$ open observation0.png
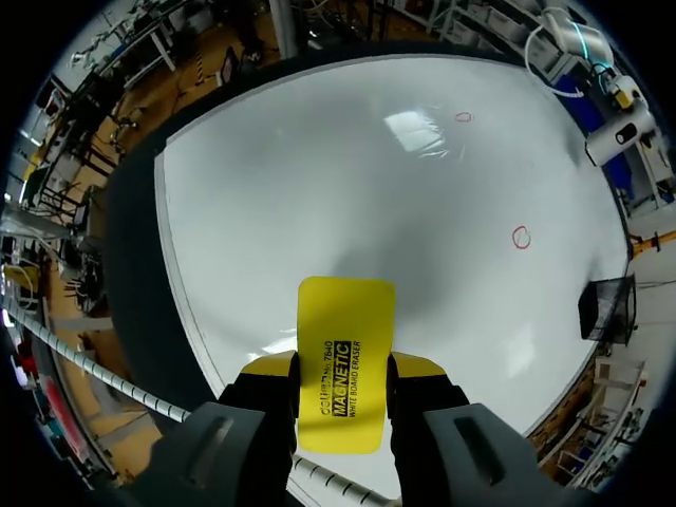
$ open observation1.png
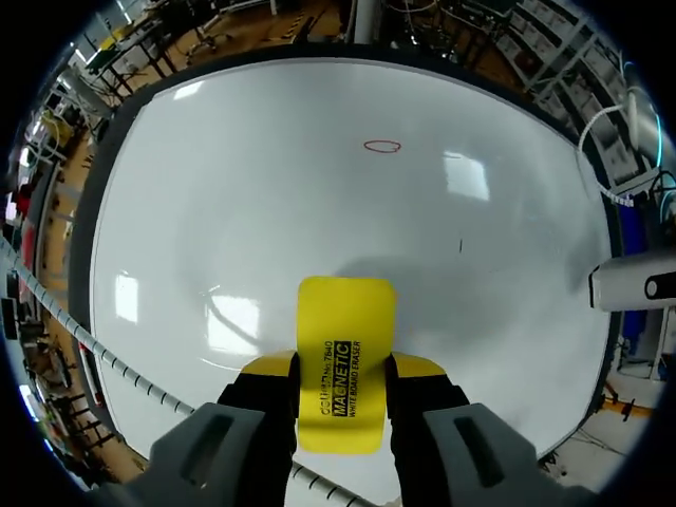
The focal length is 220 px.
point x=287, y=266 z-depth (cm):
16.6
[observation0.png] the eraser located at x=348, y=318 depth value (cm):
10.0
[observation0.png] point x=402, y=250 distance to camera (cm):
18.4
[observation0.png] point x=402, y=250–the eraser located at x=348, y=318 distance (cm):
10.3
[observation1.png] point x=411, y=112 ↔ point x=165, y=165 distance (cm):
27.7
